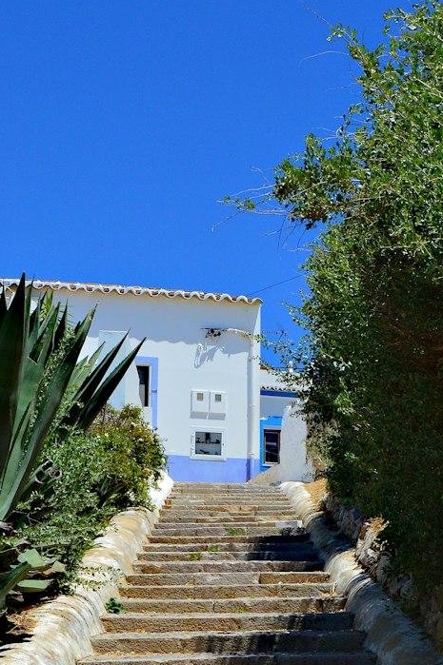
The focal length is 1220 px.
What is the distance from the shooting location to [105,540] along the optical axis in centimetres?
965

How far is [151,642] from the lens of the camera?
7498mm

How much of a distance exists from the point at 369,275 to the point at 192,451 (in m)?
18.2

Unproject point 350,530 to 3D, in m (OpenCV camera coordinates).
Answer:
(1.09, 1.68, 10.25)

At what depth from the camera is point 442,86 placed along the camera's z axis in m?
6.48

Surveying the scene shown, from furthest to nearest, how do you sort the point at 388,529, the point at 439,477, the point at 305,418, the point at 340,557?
the point at 305,418
the point at 340,557
the point at 388,529
the point at 439,477

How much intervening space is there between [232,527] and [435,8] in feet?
20.3

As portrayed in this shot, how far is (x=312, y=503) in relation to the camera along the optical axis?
42.1 feet

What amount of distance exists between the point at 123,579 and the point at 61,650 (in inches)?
91.7

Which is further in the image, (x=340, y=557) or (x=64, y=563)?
(x=340, y=557)

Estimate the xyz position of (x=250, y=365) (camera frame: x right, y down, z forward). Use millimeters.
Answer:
(591, 705, 25264)

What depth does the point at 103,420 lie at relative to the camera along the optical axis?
1426cm

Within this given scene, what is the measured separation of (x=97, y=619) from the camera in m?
7.89

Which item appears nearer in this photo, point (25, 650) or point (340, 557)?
point (25, 650)

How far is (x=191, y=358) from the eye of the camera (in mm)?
24942

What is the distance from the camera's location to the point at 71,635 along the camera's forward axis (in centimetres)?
714

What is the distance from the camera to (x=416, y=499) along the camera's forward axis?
20.8ft

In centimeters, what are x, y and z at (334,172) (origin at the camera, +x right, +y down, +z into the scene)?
(78, -109, 852)

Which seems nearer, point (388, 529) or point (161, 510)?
point (388, 529)

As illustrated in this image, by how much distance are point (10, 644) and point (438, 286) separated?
295 cm

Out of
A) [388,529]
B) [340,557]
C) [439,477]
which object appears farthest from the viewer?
[340,557]

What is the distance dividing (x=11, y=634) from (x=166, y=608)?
1.99 meters

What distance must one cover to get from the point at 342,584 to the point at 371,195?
3.08 m
